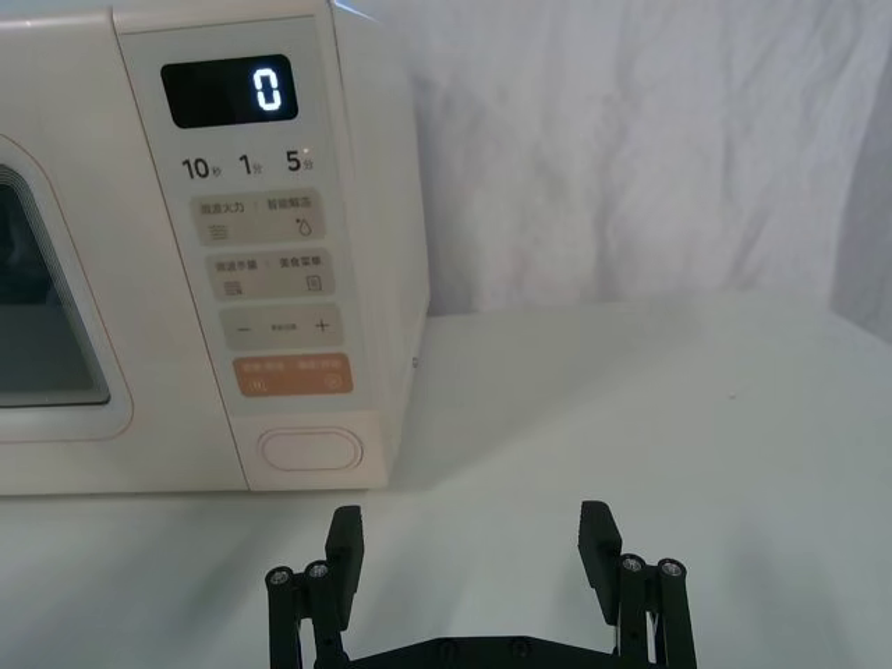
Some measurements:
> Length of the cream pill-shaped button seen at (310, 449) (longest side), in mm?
I'd put the cream pill-shaped button seen at (310, 449) at 55 mm.
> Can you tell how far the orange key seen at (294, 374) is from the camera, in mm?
About 271 mm.
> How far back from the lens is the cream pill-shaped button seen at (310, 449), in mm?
Roughly 292 mm.
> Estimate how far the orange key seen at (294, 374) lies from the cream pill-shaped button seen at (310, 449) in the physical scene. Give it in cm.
Best guess: 5 cm.
